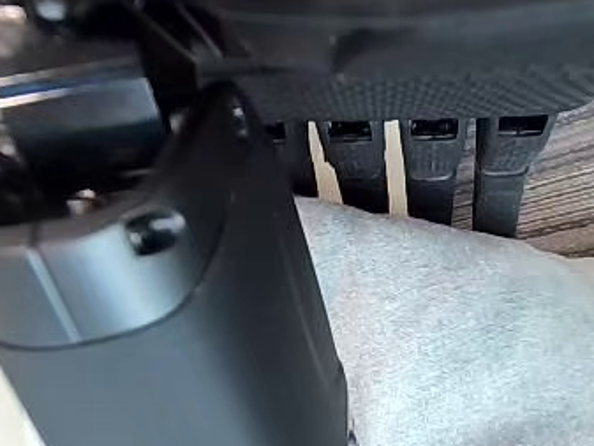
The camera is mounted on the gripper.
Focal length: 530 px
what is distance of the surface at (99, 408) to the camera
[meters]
From the viewpoint of this photo, the surface at (99, 408) is 0.053 m away.
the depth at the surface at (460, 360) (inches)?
The surface at (460, 360) appears at a camera distance of 4.5 in.
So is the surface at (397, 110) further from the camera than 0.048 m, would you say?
Yes
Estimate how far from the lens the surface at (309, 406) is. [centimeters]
In camera coordinates, the surface at (309, 406) has a depth of 6.3 cm.
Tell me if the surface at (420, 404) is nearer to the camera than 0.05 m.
No
